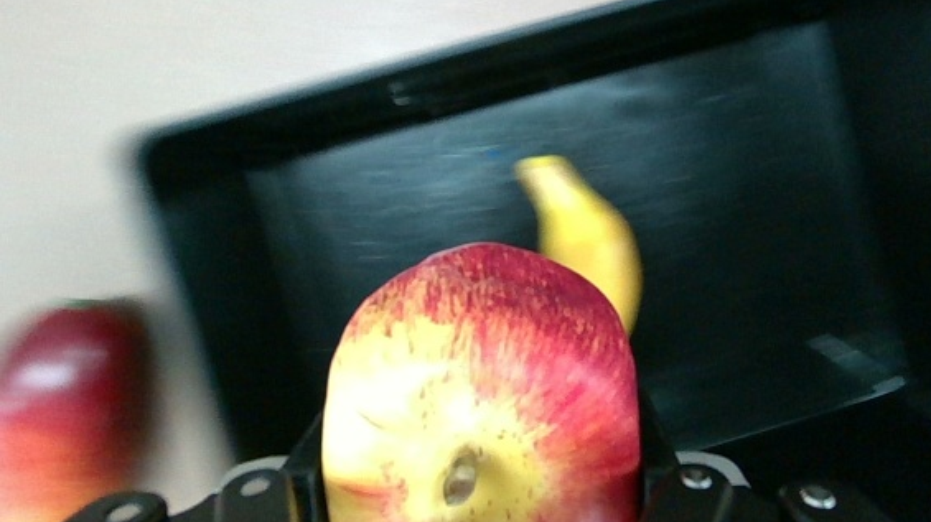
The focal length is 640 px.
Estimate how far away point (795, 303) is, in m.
0.344
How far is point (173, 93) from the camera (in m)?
0.322
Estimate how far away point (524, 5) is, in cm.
32.8
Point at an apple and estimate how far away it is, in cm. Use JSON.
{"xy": [481, 405], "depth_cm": 11.1}
